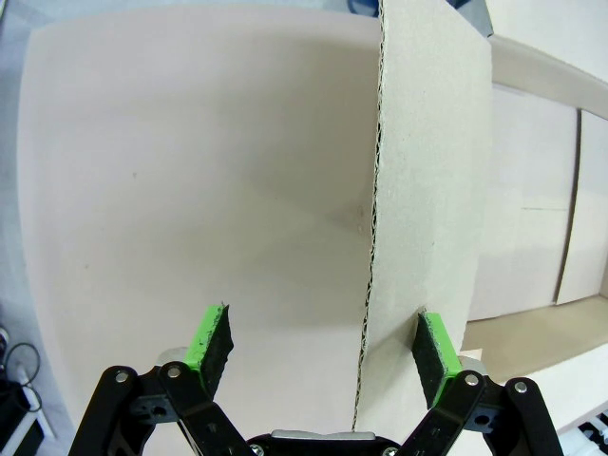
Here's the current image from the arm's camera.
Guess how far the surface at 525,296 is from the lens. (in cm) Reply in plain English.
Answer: Roughly 33.7 centimeters.
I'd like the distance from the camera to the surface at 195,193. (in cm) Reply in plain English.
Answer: Roughly 26.9 centimeters from the viewpoint.
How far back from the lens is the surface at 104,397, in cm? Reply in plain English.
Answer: That's 8.0 centimeters.
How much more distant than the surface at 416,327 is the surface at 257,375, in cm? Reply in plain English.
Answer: It's 17.3 centimeters farther away.
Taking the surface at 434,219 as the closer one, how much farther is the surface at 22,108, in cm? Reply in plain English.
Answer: 9.2 centimeters behind.
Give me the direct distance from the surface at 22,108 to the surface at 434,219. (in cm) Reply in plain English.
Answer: My estimate is 34.5 centimeters.
